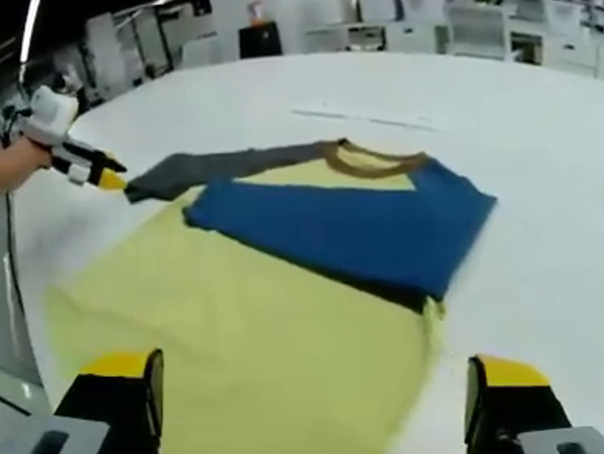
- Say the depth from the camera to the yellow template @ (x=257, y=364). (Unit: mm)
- Seen from the camera, the yellow template @ (x=257, y=364) lies at a depth of 211 mm.
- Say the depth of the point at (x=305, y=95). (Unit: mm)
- Seen from the camera, the point at (x=305, y=95) lies at a depth of 655 mm.
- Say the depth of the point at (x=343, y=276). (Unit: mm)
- Seen from the camera, the point at (x=343, y=276) lies at a depth of 257 mm.
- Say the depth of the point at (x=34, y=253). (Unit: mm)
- Seen from the camera, the point at (x=34, y=253) lies at a depth of 394 mm.
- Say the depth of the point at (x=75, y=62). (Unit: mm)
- Seen from the camera, the point at (x=75, y=62) lies at a depth of 3816 mm.
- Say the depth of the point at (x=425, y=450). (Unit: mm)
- Seen from the camera, the point at (x=425, y=450) lies at a depth of 145 mm.
